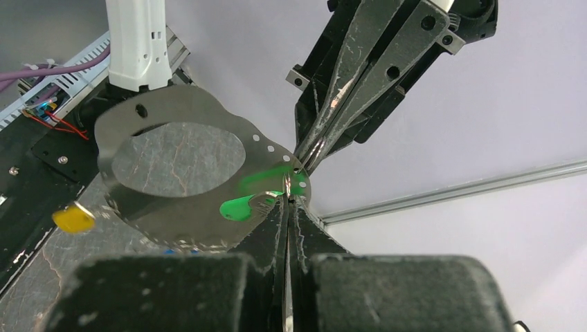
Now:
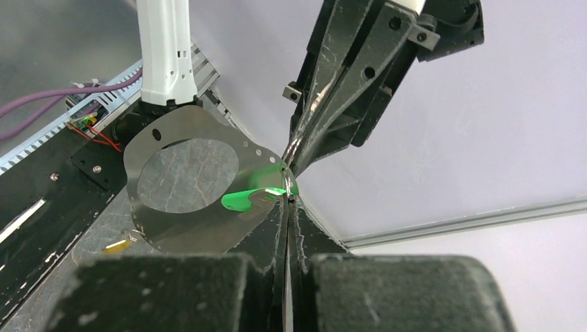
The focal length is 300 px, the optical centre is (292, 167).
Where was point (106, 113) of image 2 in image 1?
[67, 97]
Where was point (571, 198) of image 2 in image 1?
[532, 169]
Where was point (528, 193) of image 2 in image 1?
[495, 165]
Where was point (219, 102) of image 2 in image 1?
[191, 81]
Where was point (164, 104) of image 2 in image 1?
[136, 89]
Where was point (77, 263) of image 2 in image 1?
[52, 262]
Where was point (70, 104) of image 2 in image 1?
[26, 88]
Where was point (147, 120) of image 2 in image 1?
[116, 106]
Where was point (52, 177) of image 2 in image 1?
[12, 171]
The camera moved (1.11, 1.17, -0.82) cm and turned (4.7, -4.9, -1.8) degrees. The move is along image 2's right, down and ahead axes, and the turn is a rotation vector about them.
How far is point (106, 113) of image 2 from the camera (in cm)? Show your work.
In image 1: (67, 97)
Lens distortion: small
Without the rotation = (67, 97) rotated by (-4.7, 4.9, 1.8) degrees = (110, 120)
Disparity in y = 120 − 113 = 7 px, too small to triangulate
Depth ≈ 48.0 cm
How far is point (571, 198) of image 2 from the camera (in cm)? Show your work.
In image 1: (532, 169)
Lens distortion: small
Without the rotation = (532, 169) rotated by (-4.7, 4.9, 1.8) degrees = (578, 203)
Disparity in x = 578 − 571 = 7 px, too small to triangulate
Depth ≈ 75.5 cm
